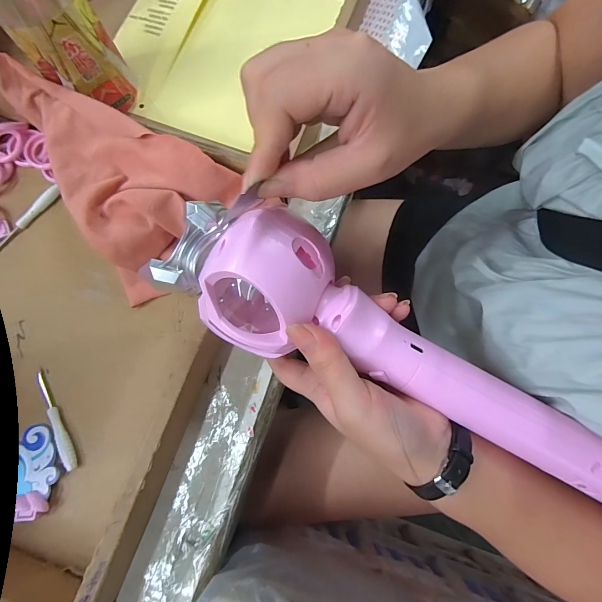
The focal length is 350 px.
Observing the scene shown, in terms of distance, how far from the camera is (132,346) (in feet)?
0.981

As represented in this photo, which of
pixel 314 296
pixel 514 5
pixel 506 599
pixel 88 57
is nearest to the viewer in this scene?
pixel 314 296

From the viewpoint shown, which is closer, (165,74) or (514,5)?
(165,74)

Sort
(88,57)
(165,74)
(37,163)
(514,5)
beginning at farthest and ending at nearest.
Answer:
(514,5), (165,74), (37,163), (88,57)

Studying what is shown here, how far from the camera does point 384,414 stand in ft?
0.623

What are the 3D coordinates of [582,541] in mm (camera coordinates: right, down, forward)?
(180, 154, 221)

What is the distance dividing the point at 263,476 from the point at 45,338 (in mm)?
253

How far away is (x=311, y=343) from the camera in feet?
0.629

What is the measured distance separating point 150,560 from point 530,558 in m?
0.270

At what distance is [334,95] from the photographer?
146mm

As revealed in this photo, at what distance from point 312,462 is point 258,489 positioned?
64mm

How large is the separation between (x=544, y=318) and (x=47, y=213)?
1.347 feet

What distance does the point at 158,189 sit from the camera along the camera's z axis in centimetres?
27.3

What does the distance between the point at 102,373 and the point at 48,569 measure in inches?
5.65

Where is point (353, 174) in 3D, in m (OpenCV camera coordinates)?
(0.025, -0.061, 0.167)

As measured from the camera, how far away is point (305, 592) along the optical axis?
0.263 meters

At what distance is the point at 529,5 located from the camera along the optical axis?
2.138ft

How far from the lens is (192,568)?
264 mm

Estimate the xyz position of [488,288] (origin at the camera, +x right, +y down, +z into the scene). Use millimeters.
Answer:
(140, -10, 258)

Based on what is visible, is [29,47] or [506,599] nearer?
[29,47]

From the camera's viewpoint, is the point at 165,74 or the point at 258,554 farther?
the point at 165,74

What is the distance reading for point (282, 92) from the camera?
144 millimetres

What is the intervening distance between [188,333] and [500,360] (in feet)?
0.809
